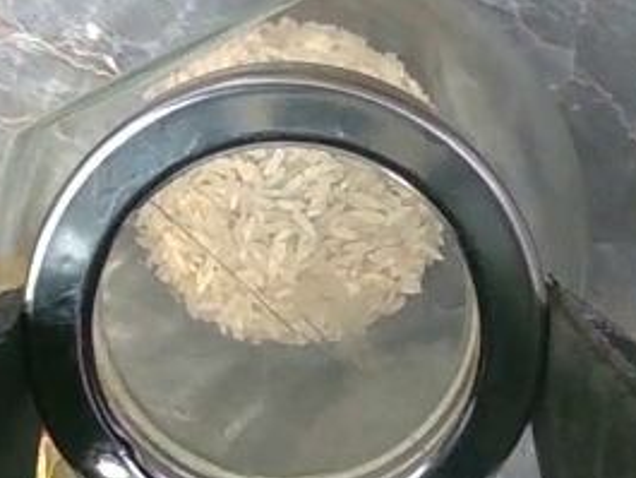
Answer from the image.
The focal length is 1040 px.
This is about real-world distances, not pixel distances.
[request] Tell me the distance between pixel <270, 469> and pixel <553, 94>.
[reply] around 12.9 cm
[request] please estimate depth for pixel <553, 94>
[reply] around 23.3 cm
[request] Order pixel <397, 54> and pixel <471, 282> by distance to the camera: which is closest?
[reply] pixel <471, 282>
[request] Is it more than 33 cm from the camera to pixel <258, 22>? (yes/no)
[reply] no
